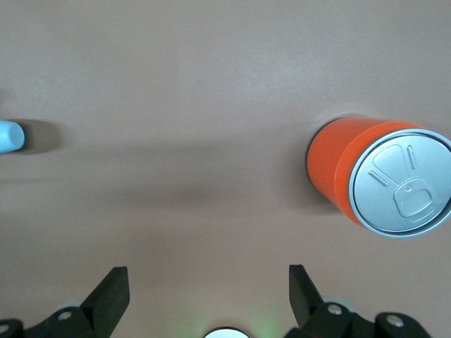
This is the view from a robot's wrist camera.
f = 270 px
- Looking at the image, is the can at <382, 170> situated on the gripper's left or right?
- Right
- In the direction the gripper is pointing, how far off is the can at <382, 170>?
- Roughly 0.226 m
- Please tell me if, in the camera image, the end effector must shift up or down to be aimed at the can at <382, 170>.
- Up
